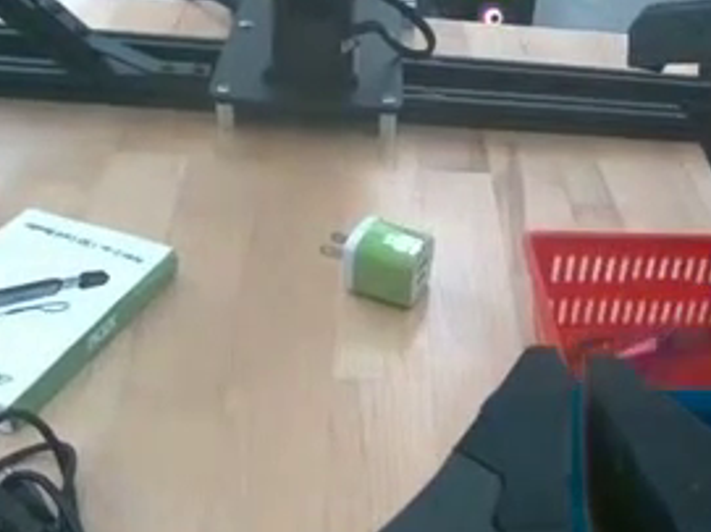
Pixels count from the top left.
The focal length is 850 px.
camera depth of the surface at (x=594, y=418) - 3.5 inches
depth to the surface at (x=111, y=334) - 16.7 inches
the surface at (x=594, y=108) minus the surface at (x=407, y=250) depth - 6.3 inches
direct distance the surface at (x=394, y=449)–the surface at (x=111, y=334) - 5.8 inches
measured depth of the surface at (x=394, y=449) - 14.7 inches
